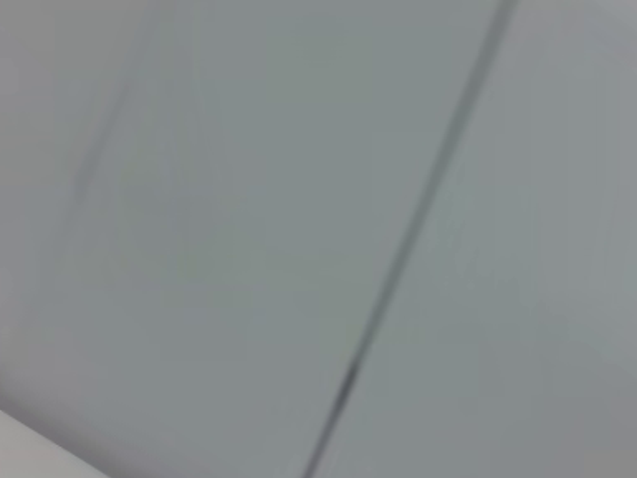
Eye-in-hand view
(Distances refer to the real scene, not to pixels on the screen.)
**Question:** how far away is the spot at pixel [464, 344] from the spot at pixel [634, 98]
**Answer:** roughly 0.267 meters

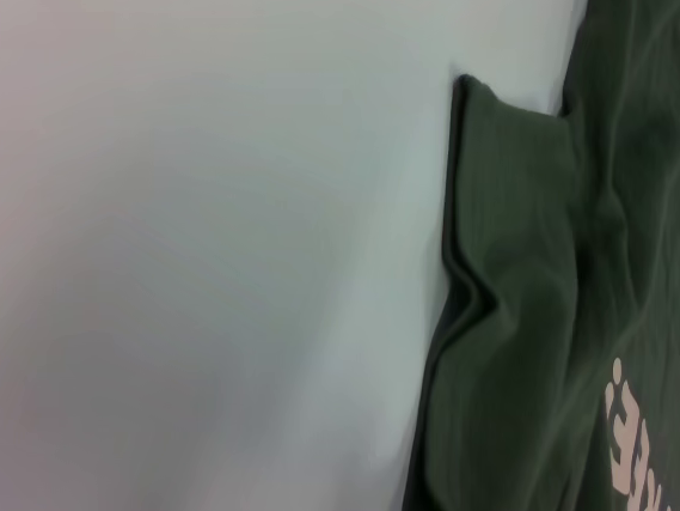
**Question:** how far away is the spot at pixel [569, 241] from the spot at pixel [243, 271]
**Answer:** roughly 0.174 meters

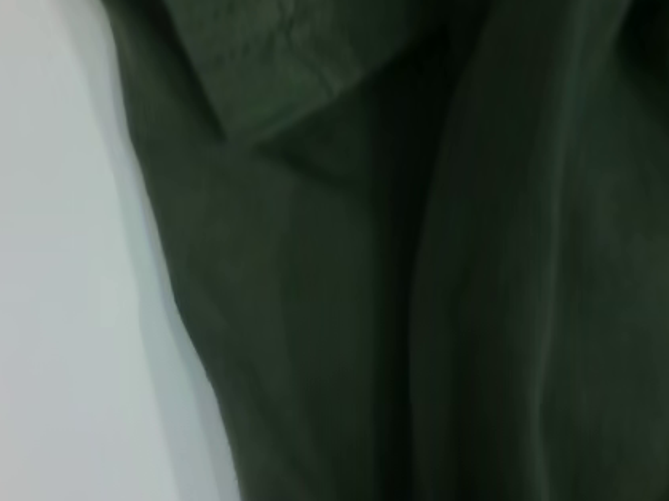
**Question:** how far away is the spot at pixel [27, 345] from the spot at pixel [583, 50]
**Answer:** roughly 0.099 meters

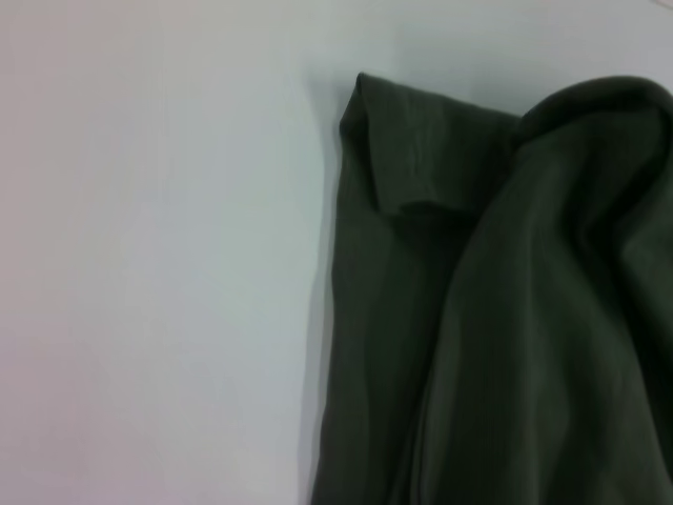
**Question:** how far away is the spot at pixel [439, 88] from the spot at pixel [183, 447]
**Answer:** roughly 0.172 meters

